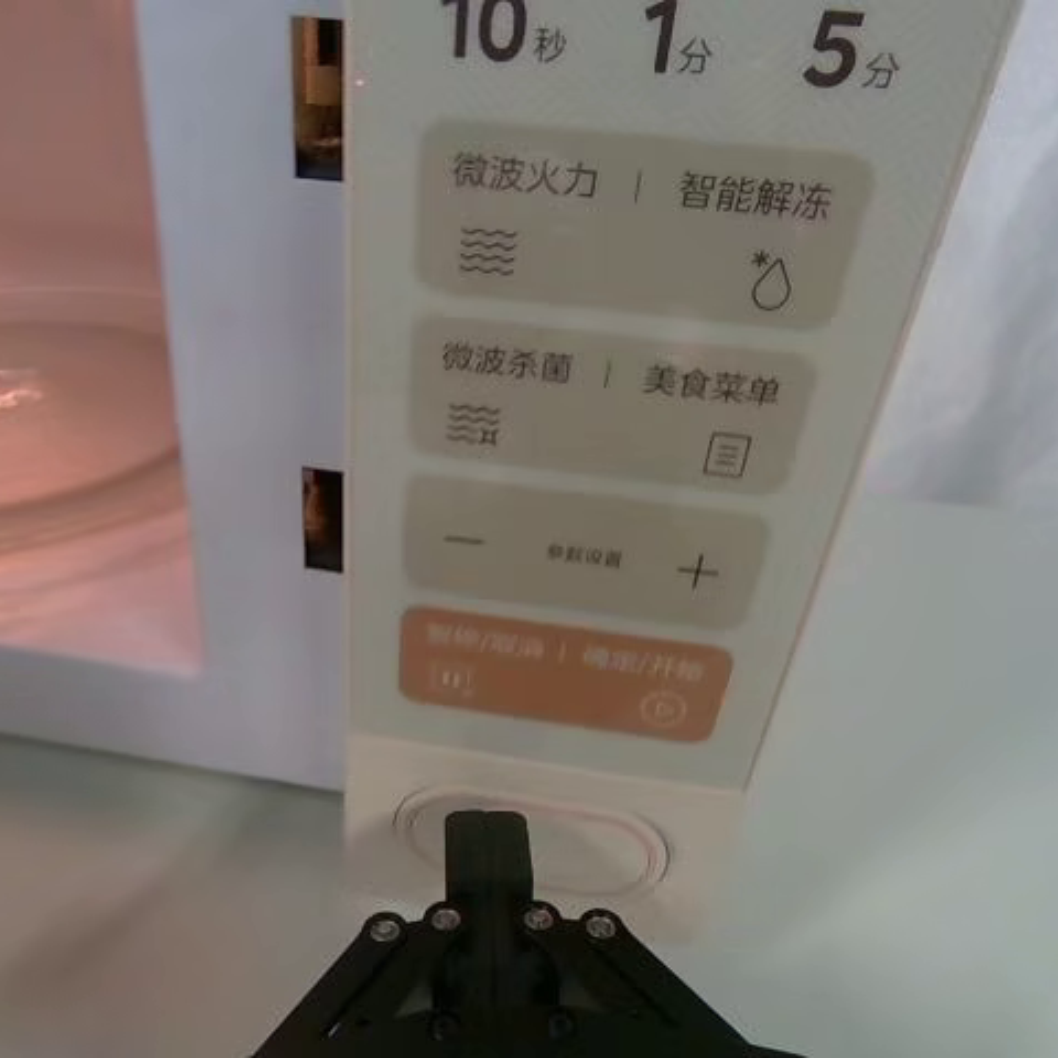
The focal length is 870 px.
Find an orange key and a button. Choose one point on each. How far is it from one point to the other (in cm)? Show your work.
Orange key: at (565, 677), depth: about 15.6 cm
Button: at (585, 851), depth: about 18.0 cm
Difference in the image plane: about 4.1 cm
Depth difference = 18.0 - 15.6 = 2.4 cm
Straight-line distance = sqrt(difference in the image plane^2 + depth difference^2) = sqrt(4.1^2 + 2.4^2) = 4.8 cm
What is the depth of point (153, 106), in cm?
11.9
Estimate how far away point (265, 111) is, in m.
0.12
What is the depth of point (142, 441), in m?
0.30
